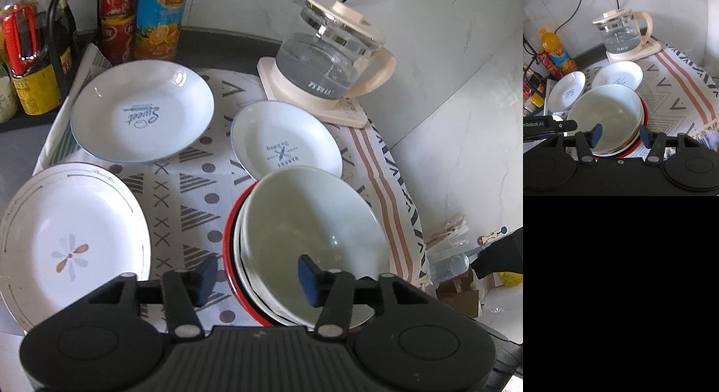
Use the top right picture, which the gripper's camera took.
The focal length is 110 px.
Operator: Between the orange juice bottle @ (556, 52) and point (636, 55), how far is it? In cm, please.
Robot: Approx. 34.3 cm.
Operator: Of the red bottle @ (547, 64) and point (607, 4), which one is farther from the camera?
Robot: The red bottle @ (547, 64).
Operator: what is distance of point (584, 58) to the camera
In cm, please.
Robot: Approx. 53.5 cm.
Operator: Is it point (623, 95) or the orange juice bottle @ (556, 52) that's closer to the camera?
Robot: Point (623, 95).
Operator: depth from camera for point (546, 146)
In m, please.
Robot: Approx. 0.065 m.
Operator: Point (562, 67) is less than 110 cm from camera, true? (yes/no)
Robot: Yes.
